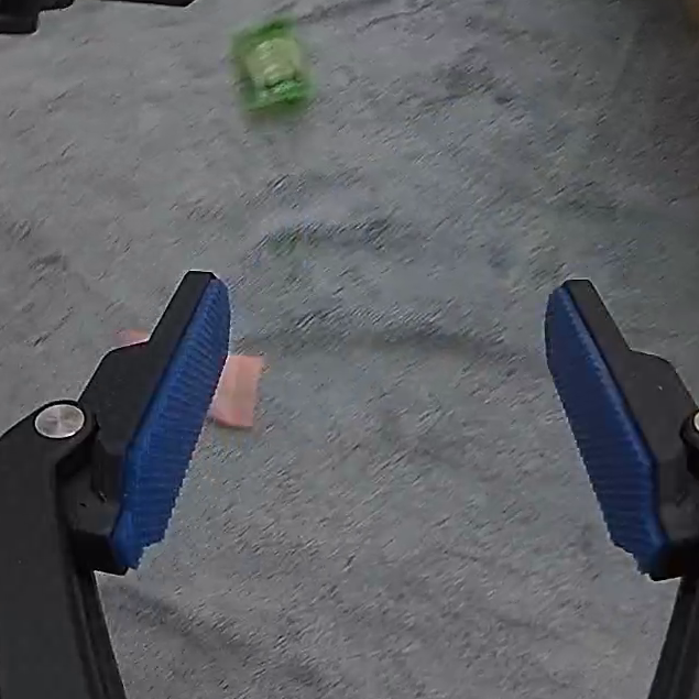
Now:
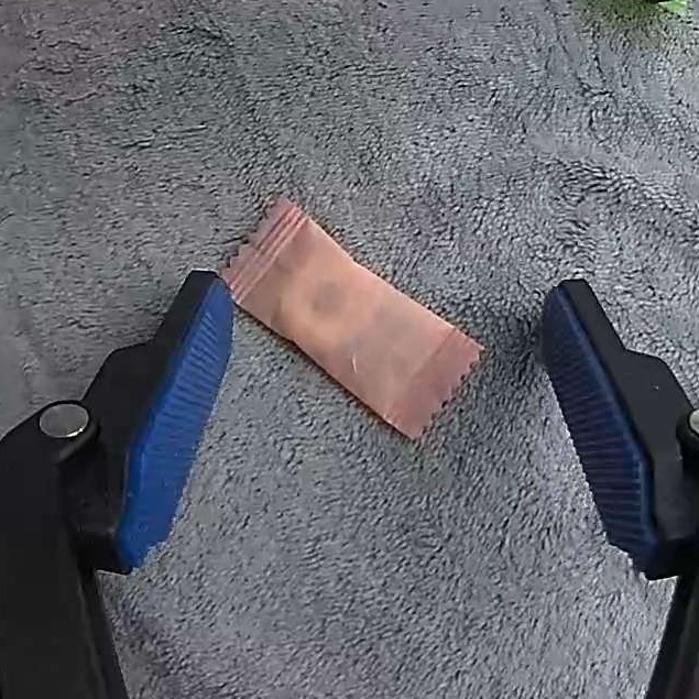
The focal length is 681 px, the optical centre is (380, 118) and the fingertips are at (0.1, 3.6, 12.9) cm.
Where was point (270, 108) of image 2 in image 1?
[101, 282]
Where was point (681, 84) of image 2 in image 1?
[335, 144]
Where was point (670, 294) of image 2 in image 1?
[372, 276]
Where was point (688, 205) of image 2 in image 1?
[361, 218]
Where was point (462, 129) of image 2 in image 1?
[209, 242]
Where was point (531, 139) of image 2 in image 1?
[250, 228]
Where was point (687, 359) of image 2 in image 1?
[392, 310]
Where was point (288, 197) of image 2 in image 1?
[130, 328]
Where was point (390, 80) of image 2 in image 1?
[158, 235]
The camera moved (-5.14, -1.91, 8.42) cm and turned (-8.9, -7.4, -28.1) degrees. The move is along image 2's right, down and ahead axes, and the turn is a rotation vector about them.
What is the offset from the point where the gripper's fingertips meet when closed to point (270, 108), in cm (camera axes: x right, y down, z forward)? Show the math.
Same point in image 1: (101, 282)
Lens distortion: too large to triangulate
Depth ≈ 14.2 cm
Right of the camera = (x - centre x) * depth / focal length = (270 - 380) * 14.2 / 681 = -2.3 cm
Down from the camera = (y - centre y) * depth / focal length = (108 - 118) * 14.2 / 681 = -0.2 cm
From the fingertips = (right, down, depth) - fingertips = (-2.3, -0.2, 14.2) - (0.1, 3.6, 12.9) = (-2.4, -3.8, 1.3) cm
Would the fingertips close on that exact spot? no
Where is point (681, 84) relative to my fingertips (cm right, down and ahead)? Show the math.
Same point in image 1: (335, 144)
Lens distortion: too large to triangulate
Depth ≈ 15.0 cm
Right of the camera ≈ 7.1 cm
Down from the camera ≈ -0.8 cm
From the fingertips = (right, down, depth) - fingertips = (7.1, -0.8, 15.0) - (0.1, 3.6, 12.9) = (7.0, -4.4, 2.1) cm
Would the fingertips close on that exact spot? no
